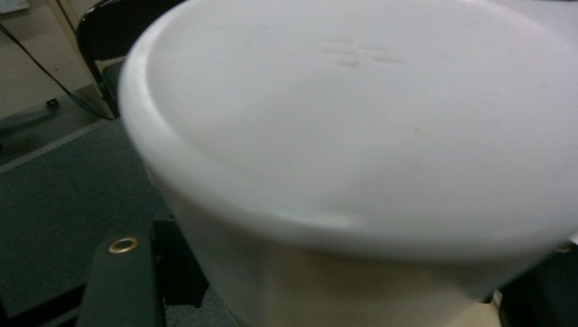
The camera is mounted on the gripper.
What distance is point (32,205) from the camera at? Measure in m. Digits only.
0.36
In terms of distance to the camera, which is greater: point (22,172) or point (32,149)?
point (32,149)
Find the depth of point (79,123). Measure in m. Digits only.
1.50
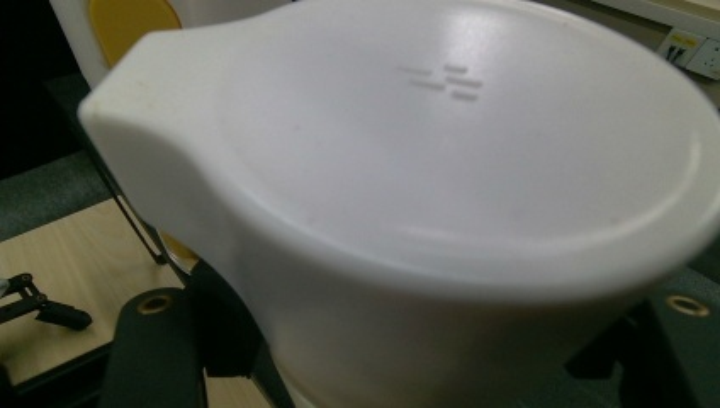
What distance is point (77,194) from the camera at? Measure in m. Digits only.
1.18
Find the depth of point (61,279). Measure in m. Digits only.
0.37
